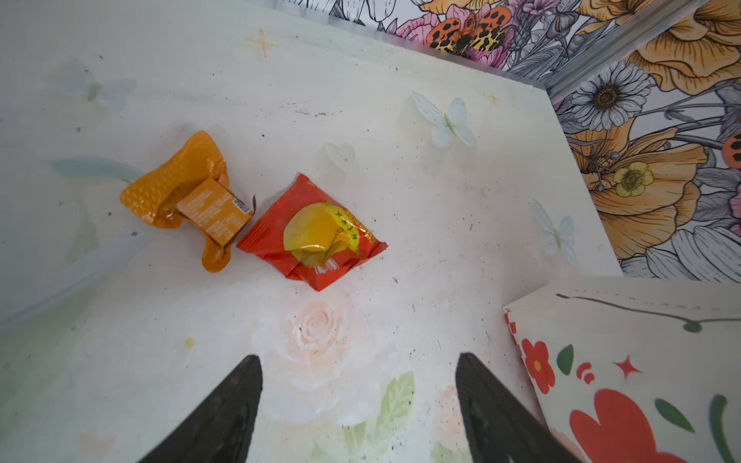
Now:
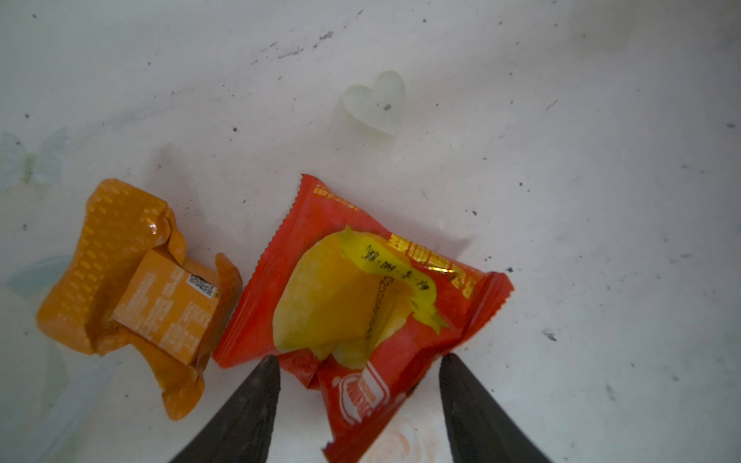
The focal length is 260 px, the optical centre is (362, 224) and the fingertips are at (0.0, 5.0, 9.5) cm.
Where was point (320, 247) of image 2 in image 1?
[313, 206]
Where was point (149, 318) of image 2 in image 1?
[202, 214]
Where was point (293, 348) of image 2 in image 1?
[292, 249]
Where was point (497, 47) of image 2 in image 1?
[394, 155]
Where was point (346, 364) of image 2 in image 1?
[311, 265]
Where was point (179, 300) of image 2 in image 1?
[225, 210]
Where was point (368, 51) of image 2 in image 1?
[341, 130]
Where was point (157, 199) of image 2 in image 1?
[219, 153]
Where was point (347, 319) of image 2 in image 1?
[321, 241]
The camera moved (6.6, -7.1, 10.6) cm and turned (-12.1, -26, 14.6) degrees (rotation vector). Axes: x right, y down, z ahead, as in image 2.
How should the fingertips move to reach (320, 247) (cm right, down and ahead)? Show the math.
Same point in image 1: (313, 206)
Lens distortion: small
With the camera's turn undone = (313, 206) rotated by (12.1, 26, -14.6) degrees = (422, 146)
Shift in x = 422 - 320 = 102 px
Pixels from centre = 422 - 362 = 60 px
Depth = (focal length * move right - pixels from centre * move ahead) / shift = (260 * 6.6 - 60 * 10.6) / 102 = (1716 - 636) / 102 = 1080 / 102 = 10.6 cm
Right of the camera = (x - centre x) * depth / focal length = (320 - 362) * 10.6 / 260 = -1.7 cm
Down from the camera = (y - centre y) * depth / focal length = (247 - 224) * 10.6 / 260 = 0.9 cm
Offset = (right, down, depth) - fingertips = (-1.7, 0.9, 10.6) - (0.0, 5.0, 9.5) = (-1.7, -4.1, 1.1) cm
Is that point where the fingertips would close? no
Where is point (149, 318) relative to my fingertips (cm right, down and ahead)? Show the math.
Same point in image 1: (202, 214)
Lens distortion: small
With the camera's turn undone = (202, 214) rotated by (12.1, 26, -14.6) degrees = (330, 185)
Shift in x = 330 - 149 = 181 px
Pixels from centre = 330 - 362 = -32 px
Depth = (focal length * move right - pixels from centre * move ahead) / shift = (260 * 6.6 - (-32) * 10.6) / 181 = (1716 - (-339.2)) / 181 = 2055.2 / 181 = 11.4 cm
Right of the camera: about -9.4 cm
Down from the camera: about 3.9 cm
Offset = (right, down, depth) - fingertips = (-9.4, 3.9, 11.4) - (0.0, 5.0, 9.5) = (-9.4, -1.1, 1.9) cm
Is that point where the fingertips would close? no
